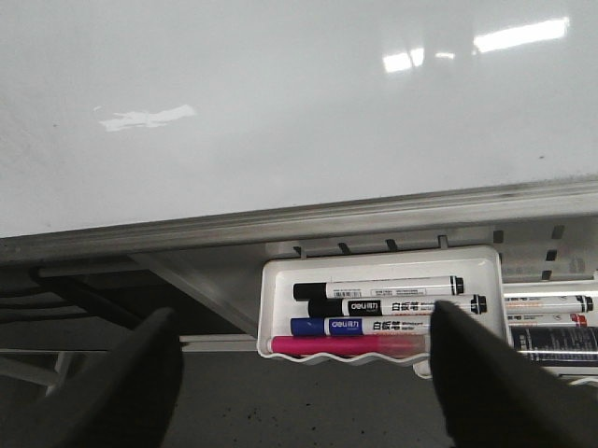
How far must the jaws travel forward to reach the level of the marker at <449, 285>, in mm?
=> 228 millimetres
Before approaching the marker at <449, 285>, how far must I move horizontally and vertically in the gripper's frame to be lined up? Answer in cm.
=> right: 12.2 centimetres, then down: 11.3 centimetres
